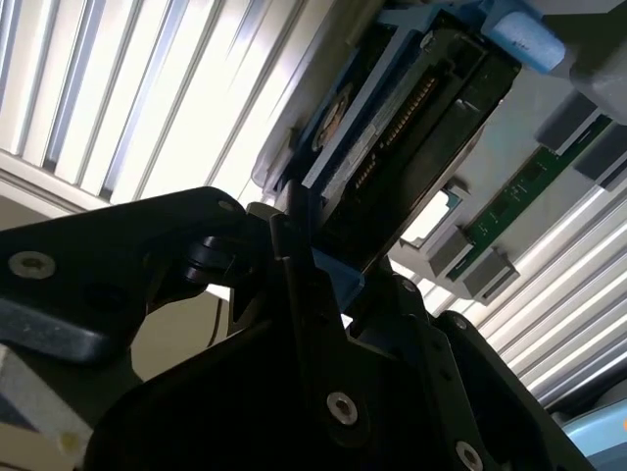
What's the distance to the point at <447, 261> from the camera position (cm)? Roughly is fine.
28cm

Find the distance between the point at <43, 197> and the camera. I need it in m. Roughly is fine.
0.28m

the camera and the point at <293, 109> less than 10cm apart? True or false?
false

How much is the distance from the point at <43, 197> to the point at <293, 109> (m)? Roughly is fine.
0.20m

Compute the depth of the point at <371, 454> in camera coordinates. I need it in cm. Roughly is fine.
6cm

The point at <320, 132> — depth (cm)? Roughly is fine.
20cm

